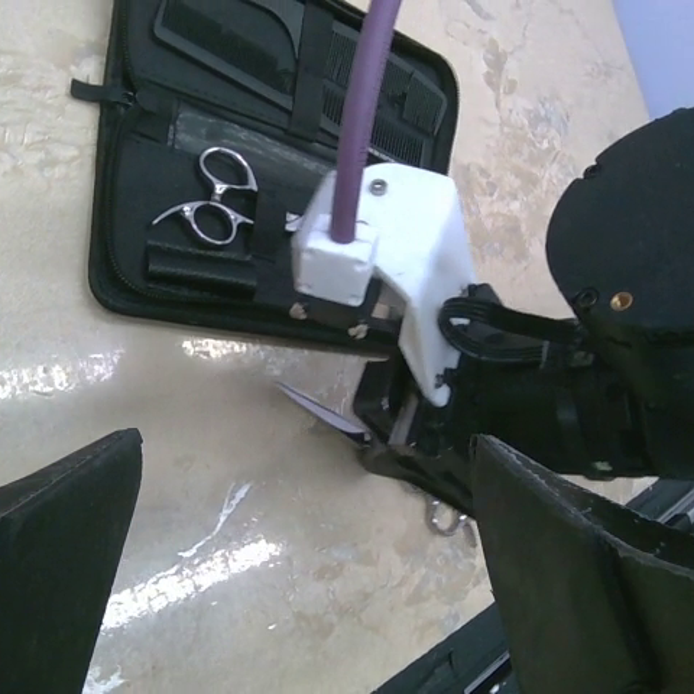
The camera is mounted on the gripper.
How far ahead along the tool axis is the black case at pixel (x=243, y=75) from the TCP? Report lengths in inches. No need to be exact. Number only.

9

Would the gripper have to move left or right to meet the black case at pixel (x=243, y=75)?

left

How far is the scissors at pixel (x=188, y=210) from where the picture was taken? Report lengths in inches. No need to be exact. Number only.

11

